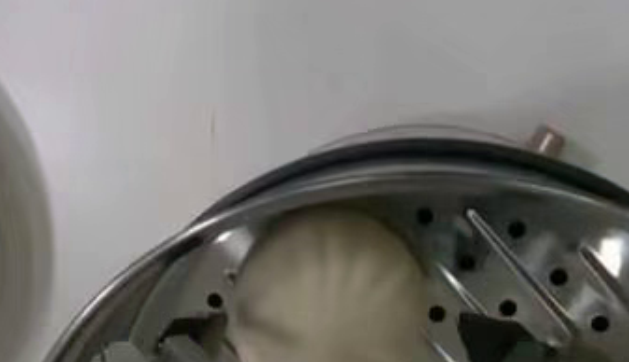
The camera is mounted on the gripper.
Operator: Of the point at 361,135 and the point at 601,256, which is a longer way from the camera?
Robot: I think the point at 361,135.
Operator: Can you tell how far the point at 226,150 is from the camera? Round it.
Robot: I'd estimate 40 centimeters.
Operator: Which is nearer to the camera, would you say: the point at 342,69 or the point at 456,159?
Robot: The point at 456,159.
Operator: Compute the depth of the point at 168,140 in camera coordinates. Round it.
Robot: Approximately 41 centimeters.
Operator: Can you estimate how far the point at 226,150 is from the point at 342,69? Round it.
Robot: 9 centimeters
Operator: Estimate how far from the lens the point at 53,316 is. Round it.
Robot: Roughly 44 centimeters.
Operator: how far is it the point at 361,135 to the point at 456,159
Round it.
Robot: They're about 21 centimeters apart.
Operator: distance the point at 601,256 and the point at 168,140
Round it.
Robot: Around 27 centimeters.
